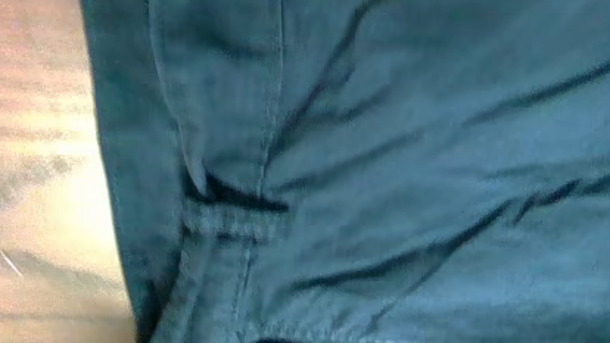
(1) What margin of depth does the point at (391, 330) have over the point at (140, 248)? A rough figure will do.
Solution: 4 cm.
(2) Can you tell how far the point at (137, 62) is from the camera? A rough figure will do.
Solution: 17 cm.
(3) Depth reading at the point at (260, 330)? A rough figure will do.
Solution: 22 cm.
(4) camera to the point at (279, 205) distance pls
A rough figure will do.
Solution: 20 cm.
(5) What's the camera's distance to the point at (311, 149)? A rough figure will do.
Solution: 19 cm.
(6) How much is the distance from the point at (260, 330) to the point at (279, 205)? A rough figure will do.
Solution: 7 cm.
